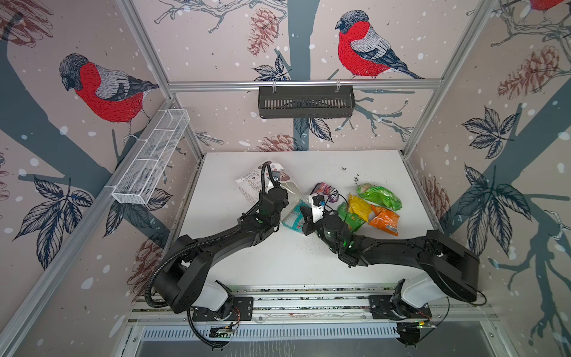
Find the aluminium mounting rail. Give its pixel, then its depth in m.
(294, 301), 0.774 m
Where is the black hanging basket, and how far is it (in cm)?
(285, 104), 107.0 cm
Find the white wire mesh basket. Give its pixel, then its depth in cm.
(153, 151), 81.1 cm
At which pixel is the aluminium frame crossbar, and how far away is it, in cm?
(172, 84), 93.7 cm
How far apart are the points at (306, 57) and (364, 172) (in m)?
0.632
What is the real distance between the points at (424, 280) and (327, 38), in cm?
86.8
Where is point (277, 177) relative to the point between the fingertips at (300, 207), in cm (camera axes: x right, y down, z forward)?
-8.1, -11.6, -8.1
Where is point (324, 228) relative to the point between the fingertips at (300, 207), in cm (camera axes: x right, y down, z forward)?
6.3, 3.0, -19.1
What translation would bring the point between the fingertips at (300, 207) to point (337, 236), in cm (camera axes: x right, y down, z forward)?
9.9, 5.3, -18.9
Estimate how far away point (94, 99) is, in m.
0.627
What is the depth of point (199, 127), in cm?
113.0
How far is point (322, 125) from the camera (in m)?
1.153
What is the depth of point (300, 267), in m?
0.851
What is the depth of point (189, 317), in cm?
70.9
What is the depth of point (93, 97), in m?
0.624
